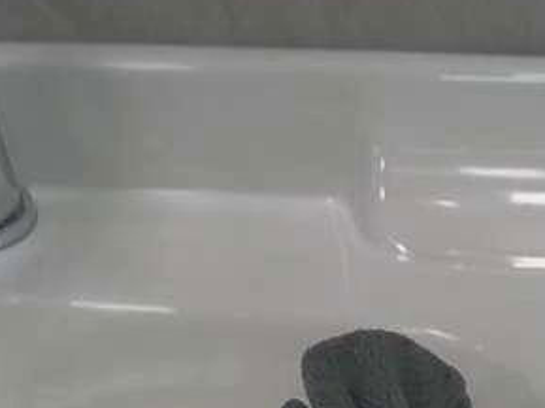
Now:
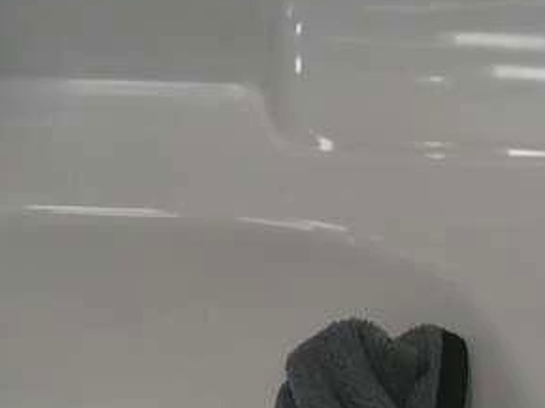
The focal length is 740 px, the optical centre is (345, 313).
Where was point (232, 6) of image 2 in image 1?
[329, 137]
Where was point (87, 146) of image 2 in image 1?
[208, 254]
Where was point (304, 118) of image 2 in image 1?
[385, 228]
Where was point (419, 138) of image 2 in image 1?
[487, 252]
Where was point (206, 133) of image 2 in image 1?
[307, 243]
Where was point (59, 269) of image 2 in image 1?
[185, 358]
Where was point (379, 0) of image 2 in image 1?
[453, 135]
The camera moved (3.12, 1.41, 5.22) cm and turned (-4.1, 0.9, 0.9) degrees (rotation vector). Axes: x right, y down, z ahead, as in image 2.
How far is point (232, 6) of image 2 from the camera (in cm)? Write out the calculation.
In image 1: (329, 137)
Lens distortion: small
With the camera's turn undone = (329, 137) rotated by (4.1, -0.9, -0.9) degrees = (314, 80)
Shift in x = 314 − 232 = 82 px
Pixels from centre = 314 − 345 = -31 px
Depth = (focal length × move right − pixels from centre × move ahead) ÷ shift = (740 × 3.12 − (-31) × 5.22) ÷ 82 = (2308.8 − (-161.82)) ÷ 82 = 2470.62 ÷ 82 = 30.1 cm
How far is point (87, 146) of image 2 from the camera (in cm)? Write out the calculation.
In image 1: (208, 254)
Lens distortion: small
With the camera's turn undone = (208, 254) rotated by (4.1, -0.9, -0.9) degrees = (193, 202)
Shift in x = 193 − 87 = 106 px
Pixels from centre = 193 − 345 = -152 px
Depth = (focal length × move right − pixels from centre × move ahead) ÷ shift = (740 × 3.12 − (-152) × 5.22) ÷ 106 = (2308.8 − (-793.44)) ÷ 106 = 3102.24 ÷ 106 = 29.3 cm
